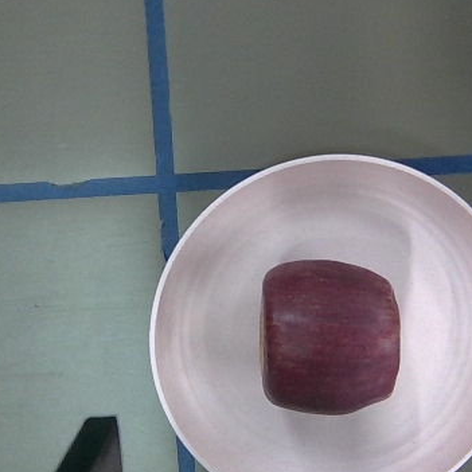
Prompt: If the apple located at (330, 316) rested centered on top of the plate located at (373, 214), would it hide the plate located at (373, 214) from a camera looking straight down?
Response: No.

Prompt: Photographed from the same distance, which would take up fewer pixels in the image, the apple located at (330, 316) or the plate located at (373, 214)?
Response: The apple.

